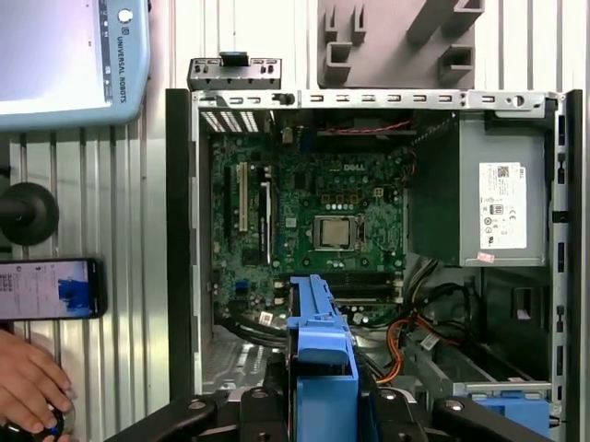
Query: Is the surface at (564,404) or is the surface at (434,414) the farther one from the camera?
Result: the surface at (564,404)
Query: Distance of the surface at (200,234) from camera < 500 millimetres?
Result: yes
Query: If you measured from the camera, would the surface at (278,77) or the surface at (78,248) be closer?
Result: the surface at (278,77)
Query: What distance is the surface at (167,40) from the camera at (mm)? Roughly is fine.
Result: 478 millimetres
Query: What's the depth to the surface at (289,109) (mm)? Roughly is fine.
Result: 313 millimetres
